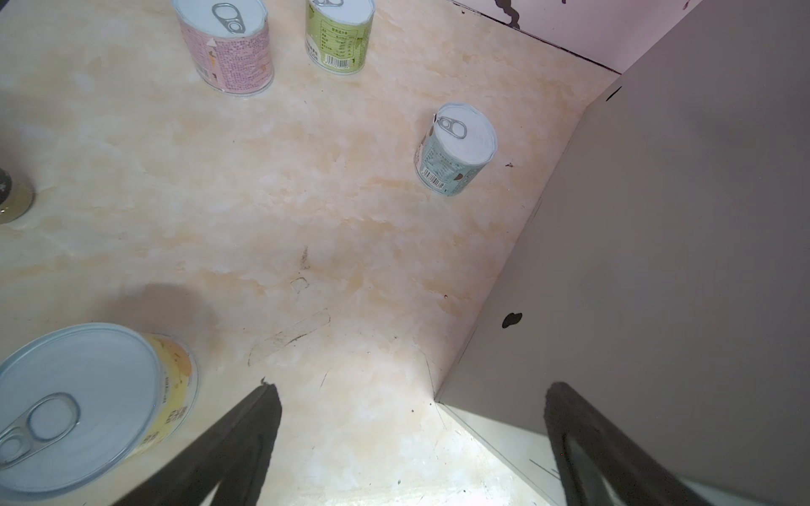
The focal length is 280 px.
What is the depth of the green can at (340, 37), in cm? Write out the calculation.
True span ≈ 7.1 cm
Edge pixels: (306, 37), (368, 37)
Span in pixels = 368 − 306 = 62 px
Depth = focal length × true span ÷ span in pixels = 280 × 7.1 ÷ 62 = 32.1 cm
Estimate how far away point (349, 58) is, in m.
0.336
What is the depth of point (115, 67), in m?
0.266
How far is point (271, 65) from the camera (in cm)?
30.6
